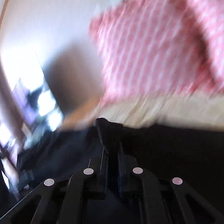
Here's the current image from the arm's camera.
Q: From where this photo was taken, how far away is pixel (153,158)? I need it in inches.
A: roughly 8 inches
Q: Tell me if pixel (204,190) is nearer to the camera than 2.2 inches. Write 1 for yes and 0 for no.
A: 0
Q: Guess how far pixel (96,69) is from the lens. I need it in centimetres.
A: roughly 75 centimetres
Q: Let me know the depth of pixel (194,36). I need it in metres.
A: roughly 0.35 metres
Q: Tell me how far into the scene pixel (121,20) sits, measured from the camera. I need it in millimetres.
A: roughly 444 millimetres
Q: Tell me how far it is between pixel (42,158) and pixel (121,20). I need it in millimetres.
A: roughly 597 millimetres
